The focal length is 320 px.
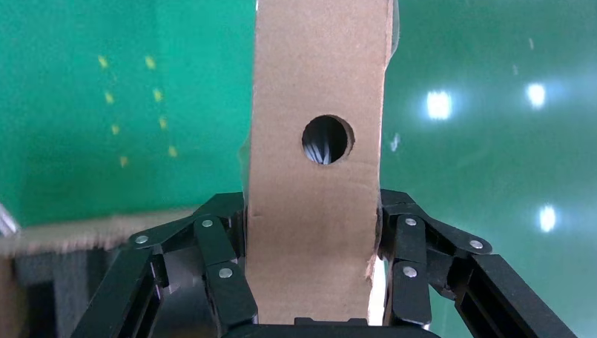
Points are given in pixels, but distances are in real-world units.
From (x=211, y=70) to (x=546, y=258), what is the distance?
0.83m

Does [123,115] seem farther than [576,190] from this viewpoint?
No

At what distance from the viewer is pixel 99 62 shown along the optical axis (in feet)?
1.67

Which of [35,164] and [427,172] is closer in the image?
[35,164]

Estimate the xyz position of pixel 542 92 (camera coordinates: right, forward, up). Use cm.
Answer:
(55.0, 72.9, 17.3)

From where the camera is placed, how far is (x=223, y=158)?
1.820ft

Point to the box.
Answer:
[317,168]

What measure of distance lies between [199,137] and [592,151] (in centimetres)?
89.6

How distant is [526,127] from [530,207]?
0.597ft

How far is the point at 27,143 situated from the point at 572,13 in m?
1.12

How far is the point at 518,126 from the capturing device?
2.344ft

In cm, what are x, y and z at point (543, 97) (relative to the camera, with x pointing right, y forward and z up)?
(55.3, 73.0, 16.2)

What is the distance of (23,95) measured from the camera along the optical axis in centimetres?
48.3

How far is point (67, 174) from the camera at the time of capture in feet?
1.62

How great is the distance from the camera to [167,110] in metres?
0.53

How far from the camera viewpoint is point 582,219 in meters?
0.76

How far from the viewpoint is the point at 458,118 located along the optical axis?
680 millimetres
